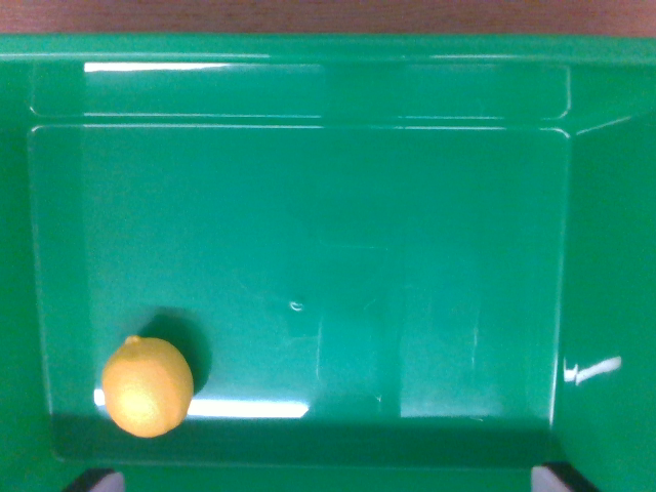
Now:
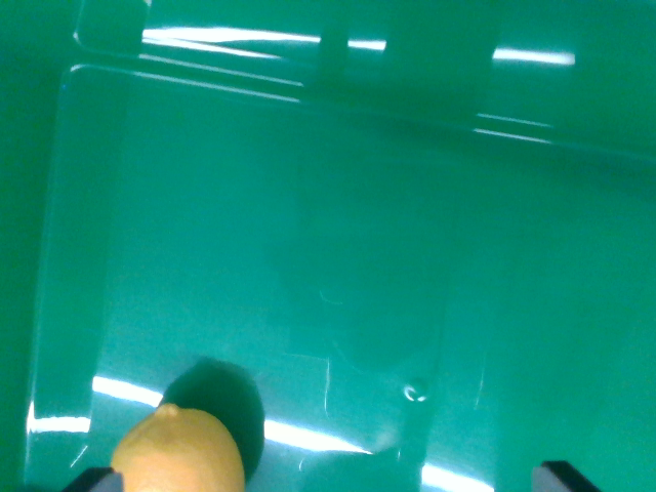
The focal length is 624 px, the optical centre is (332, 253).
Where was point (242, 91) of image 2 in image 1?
[147, 126]
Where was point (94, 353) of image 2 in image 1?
[81, 316]
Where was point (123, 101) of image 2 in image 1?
[70, 145]
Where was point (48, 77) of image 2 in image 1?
[18, 138]
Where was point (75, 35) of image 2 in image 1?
[31, 109]
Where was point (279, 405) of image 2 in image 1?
[210, 329]
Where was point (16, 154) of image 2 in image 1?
[6, 191]
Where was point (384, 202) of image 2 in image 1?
[254, 183]
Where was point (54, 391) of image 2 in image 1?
[59, 346]
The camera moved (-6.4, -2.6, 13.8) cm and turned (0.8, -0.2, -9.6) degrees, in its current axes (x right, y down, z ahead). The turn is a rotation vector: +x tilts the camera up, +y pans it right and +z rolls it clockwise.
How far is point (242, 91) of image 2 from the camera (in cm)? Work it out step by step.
Match in image 1: (147, 126)
Lens distortion: small
Corrected for the turn = (147, 126) rotated by (-0.8, 0.2, 9.6) degrees = (173, 106)
Shift in x = 173 - 242 = -69 px
Pixels from centre = 173 - 332 = -159 px
Depth = (focal length · move right - pixels from centre · move ahead) / shift = (624 · (-6.4) - (-159) · 13.8) / (-69) = (-3993.6 - (-2194.2)) / (-69) = -1799.4 / (-69) = 26.1 cm
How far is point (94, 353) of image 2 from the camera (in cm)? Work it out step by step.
Match in image 1: (81, 316)
Lens distortion: small
Corrected for the turn = (81, 316) rotated by (-0.8, 0.2, 9.6) degrees = (76, 282)
Shift in y = 282 - 353 = -71 px
Pixels from centre = 282 - 253 = 29 px
Depth = (focal length · move down - pixels from centre · move ahead) / shift = (624 · (-2.6) - 29 · 13.8) / (-71) = (-1622.4 - 400.2) / (-71) = -2022.6 / (-71) = 28.5 cm
